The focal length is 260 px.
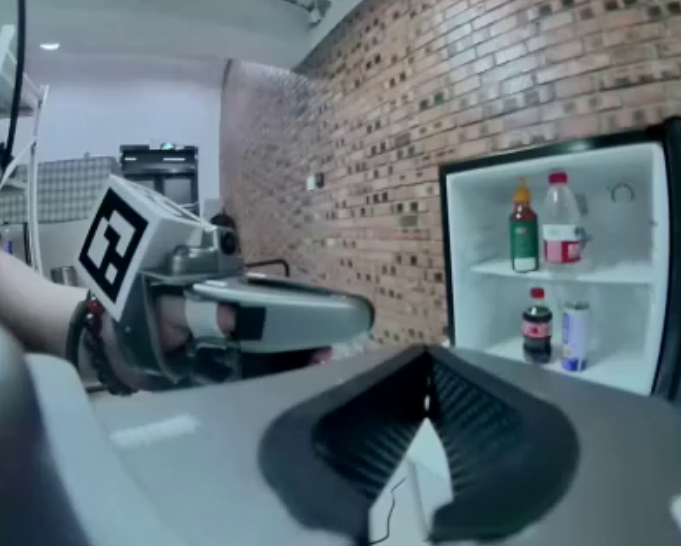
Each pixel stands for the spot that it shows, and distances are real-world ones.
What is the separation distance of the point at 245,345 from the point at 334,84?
178.6 cm

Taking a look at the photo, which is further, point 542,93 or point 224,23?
point 224,23

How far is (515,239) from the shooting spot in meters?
0.391

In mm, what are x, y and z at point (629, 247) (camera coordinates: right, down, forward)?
(550, -21, 308)

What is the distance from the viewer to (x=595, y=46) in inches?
12.01

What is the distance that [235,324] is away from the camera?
14.8 cm

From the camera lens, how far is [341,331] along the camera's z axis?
155 millimetres

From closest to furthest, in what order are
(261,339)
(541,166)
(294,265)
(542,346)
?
(261,339) < (541,166) < (542,346) < (294,265)

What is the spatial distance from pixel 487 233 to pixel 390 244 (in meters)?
0.739

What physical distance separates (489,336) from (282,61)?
250.3 centimetres

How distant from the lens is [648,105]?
0.827ft

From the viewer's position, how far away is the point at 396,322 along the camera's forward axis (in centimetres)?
134.4

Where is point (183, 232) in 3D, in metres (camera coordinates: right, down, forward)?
(-0.113, -0.025, 0.186)

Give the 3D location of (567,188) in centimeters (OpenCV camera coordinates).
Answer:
(35.4, -12.5, 29.5)

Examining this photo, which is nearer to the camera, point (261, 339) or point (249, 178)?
point (261, 339)

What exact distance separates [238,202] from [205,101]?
11.532ft

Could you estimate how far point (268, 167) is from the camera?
281.7 centimetres

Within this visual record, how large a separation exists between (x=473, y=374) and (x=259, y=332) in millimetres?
111

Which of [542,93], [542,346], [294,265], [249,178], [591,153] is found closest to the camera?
[591,153]

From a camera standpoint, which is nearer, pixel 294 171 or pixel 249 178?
pixel 294 171

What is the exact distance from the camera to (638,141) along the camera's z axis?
0.162m

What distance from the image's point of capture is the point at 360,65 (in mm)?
1197

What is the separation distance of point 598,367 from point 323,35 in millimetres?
2318
